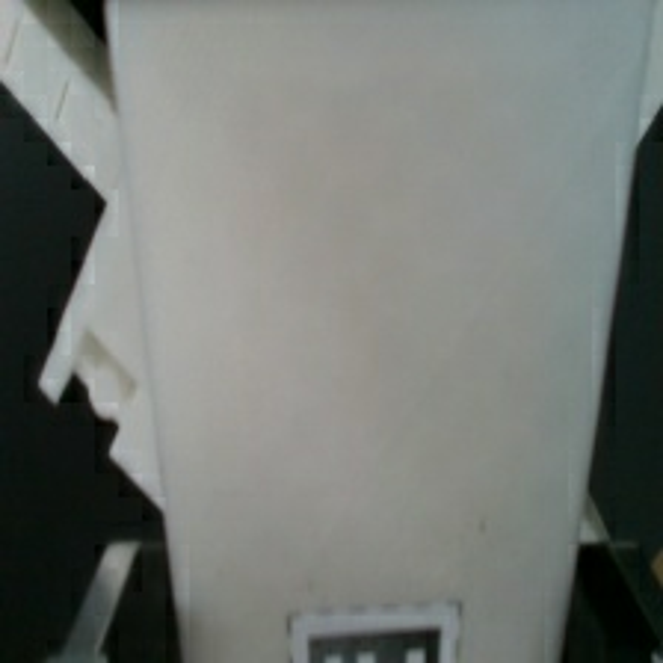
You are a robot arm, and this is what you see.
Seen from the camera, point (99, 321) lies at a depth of 90 mm.
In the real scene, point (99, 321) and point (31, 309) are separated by 171 mm, point to point.
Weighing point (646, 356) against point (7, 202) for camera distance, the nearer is point (7, 202).
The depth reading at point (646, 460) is 264 mm.
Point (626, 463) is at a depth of 264 mm.
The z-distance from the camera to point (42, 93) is 177 mm.
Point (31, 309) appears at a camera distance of 227 mm.
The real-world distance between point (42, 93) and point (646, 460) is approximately 312 mm.
